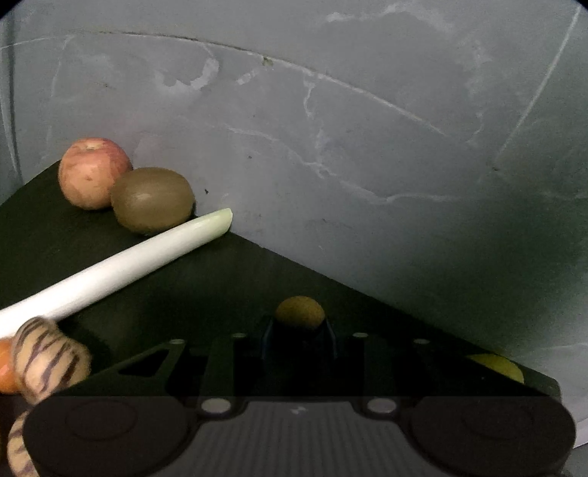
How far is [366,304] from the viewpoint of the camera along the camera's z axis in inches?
7.65

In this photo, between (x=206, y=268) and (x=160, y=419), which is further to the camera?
(x=206, y=268)

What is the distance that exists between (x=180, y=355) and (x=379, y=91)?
5.71 inches

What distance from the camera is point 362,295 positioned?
0.656 ft

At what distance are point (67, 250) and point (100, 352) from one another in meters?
0.08

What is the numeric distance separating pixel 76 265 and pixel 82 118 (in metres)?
0.15

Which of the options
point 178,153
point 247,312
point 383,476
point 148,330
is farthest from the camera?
point 178,153

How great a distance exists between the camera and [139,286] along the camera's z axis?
152 millimetres

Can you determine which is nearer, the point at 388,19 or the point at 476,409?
the point at 476,409

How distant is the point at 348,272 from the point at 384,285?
2.8cm

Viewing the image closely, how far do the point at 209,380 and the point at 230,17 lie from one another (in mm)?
176

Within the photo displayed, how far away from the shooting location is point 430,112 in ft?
0.40

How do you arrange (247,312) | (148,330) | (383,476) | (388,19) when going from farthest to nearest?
(247,312) > (148,330) > (388,19) > (383,476)

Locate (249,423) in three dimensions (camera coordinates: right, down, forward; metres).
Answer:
(-0.010, 0.040, 0.051)

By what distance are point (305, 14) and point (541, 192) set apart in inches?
6.34

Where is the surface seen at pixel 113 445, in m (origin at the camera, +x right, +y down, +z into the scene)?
(-0.038, 0.042, 0.037)

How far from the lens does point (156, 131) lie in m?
0.18

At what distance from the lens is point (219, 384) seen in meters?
0.07

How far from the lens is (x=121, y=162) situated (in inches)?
7.33

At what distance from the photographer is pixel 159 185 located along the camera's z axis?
178mm

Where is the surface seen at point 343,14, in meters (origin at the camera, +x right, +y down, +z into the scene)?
(0.023, -0.113, 0.107)

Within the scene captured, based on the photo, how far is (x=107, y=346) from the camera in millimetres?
121

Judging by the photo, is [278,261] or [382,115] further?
[278,261]
